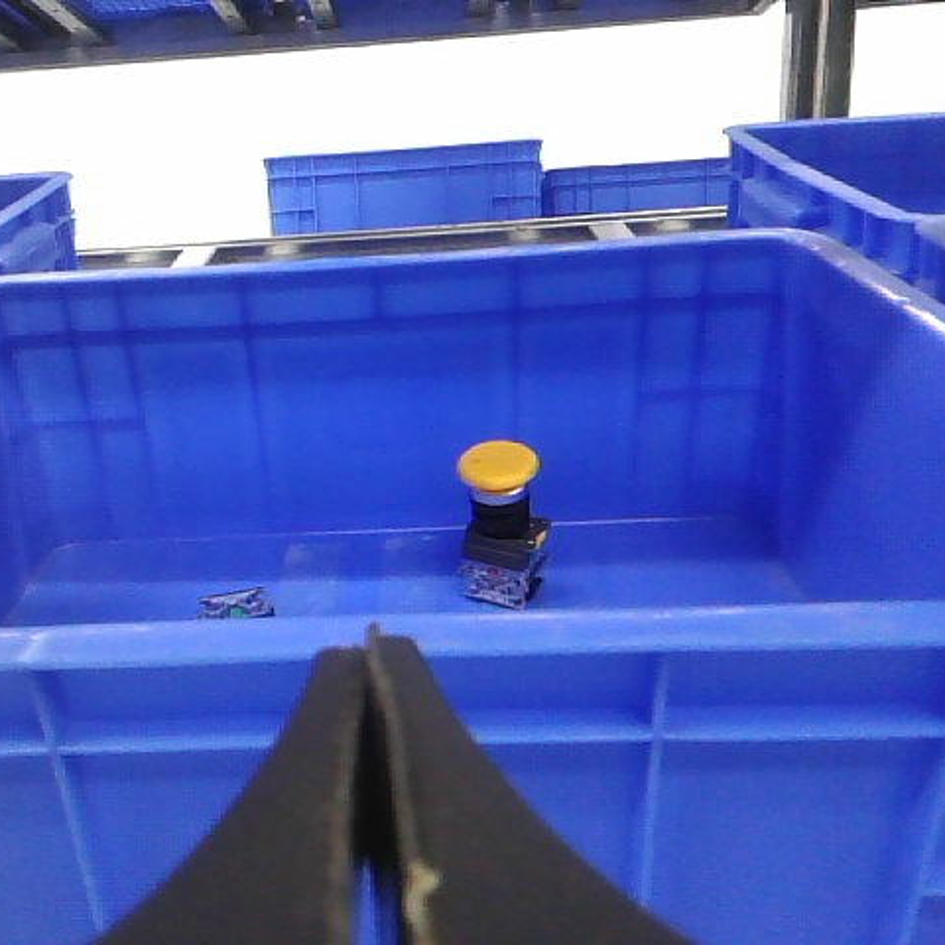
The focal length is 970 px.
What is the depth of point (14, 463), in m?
0.53
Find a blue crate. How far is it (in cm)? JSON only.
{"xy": [662, 186], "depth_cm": 181.5}
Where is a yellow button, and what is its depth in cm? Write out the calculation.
Pixel: (497, 463)
Edge pixels: (457, 467), (538, 467)
Size in pixels = 538 − 457 = 81 px
Actual size ≈ 3.8 cm
Depth = focal length × actual size ÷ size in pixels = 970 × 3.8 ÷ 81 = 45.5 cm
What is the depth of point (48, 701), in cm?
22.1
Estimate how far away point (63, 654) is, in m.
0.21
